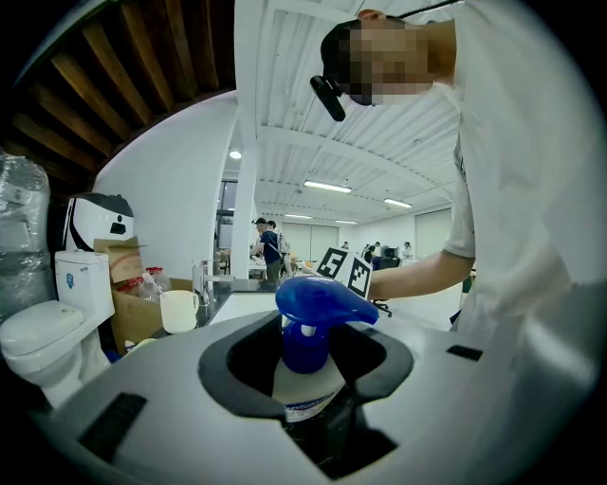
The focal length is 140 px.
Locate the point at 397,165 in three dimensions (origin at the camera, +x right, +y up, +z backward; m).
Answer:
(2.001, 1.639, -2.511)

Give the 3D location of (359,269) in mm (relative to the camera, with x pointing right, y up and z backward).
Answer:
(87, -42, -210)

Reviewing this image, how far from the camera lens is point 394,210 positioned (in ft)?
15.440

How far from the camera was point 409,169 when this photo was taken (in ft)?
8.575

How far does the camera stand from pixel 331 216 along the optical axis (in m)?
4.756

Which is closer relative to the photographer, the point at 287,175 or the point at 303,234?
the point at 287,175

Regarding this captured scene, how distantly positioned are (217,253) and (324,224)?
12.548ft

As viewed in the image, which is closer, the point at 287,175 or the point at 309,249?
the point at 287,175

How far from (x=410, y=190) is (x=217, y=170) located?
4.699 metres

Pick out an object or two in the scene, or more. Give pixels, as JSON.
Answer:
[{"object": "soap dispenser", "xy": [306, 326]}]

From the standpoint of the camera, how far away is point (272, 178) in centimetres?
356.8

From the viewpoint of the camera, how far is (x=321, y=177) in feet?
11.208

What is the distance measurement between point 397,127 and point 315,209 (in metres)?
3.366

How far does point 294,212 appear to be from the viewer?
464.5 cm

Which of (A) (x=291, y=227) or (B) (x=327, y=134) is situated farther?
(A) (x=291, y=227)

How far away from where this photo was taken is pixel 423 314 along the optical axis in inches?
74.09

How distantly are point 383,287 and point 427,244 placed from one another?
5.807 metres

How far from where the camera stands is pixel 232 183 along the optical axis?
222.12 inches
